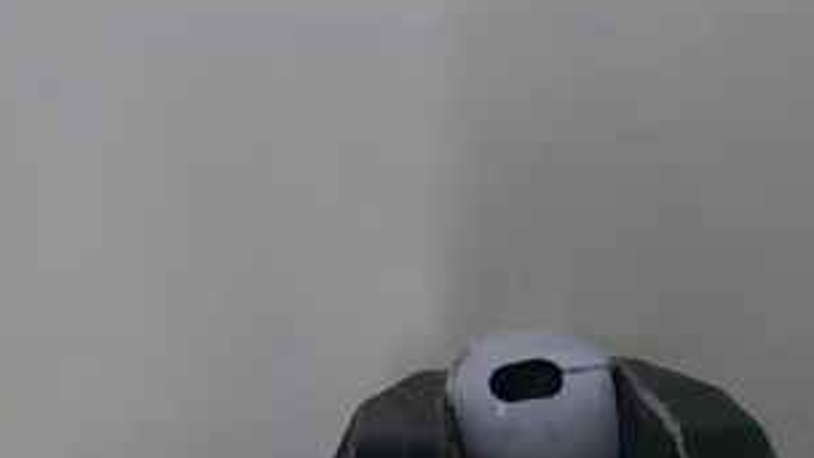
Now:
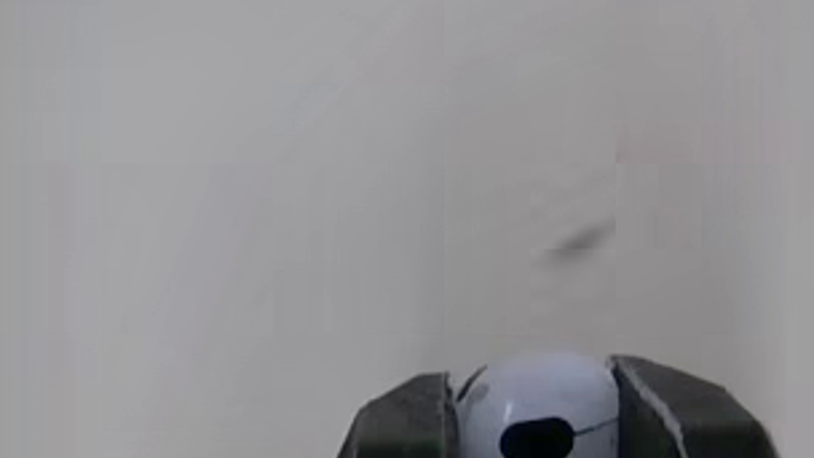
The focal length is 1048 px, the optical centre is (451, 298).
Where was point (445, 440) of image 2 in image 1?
on the gripper
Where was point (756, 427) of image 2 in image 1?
on the gripper
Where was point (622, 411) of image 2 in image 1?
on the gripper
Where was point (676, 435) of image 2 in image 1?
on the gripper
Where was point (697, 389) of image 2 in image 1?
on the gripper
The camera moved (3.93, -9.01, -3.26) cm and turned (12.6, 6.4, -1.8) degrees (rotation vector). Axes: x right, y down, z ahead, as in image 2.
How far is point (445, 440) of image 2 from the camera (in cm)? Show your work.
Match in image 1: it moves with the camera, so can't triangulate
Estimated depth ≈ 8.1 cm
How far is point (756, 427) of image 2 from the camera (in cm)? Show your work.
Match in image 1: it moves with the camera, so can't triangulate
Estimated depth ≈ 8.1 cm
